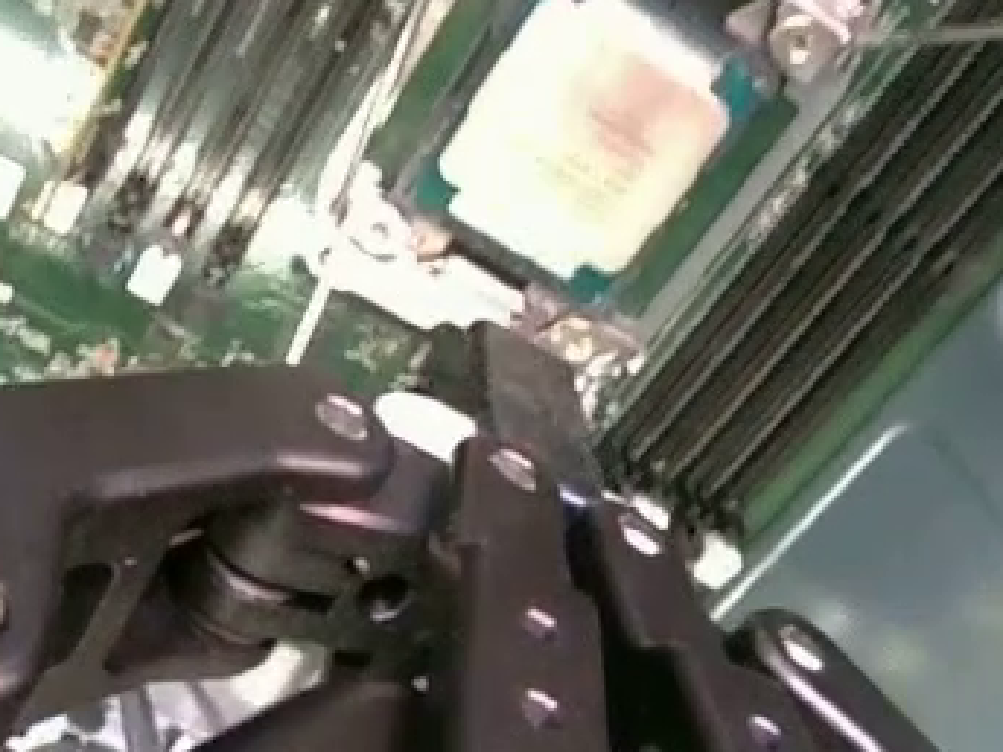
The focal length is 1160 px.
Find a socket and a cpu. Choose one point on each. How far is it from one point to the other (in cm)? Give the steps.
Socket: pixel (800, 10), depth ≈ 20.5 cm
Cpu: pixel (607, 115), depth ≈ 21.1 cm
Gap across the image ≈ 3.8 cm
Depth gap = 21.1 - 20.5 = 0.6 cm
Straight-line distance = √(gap across the image² + depth gap²) = √(3.8² + 0.6²) = 3.8 cm
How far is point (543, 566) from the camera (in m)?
0.102
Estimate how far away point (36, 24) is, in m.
0.211
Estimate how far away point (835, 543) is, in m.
0.248
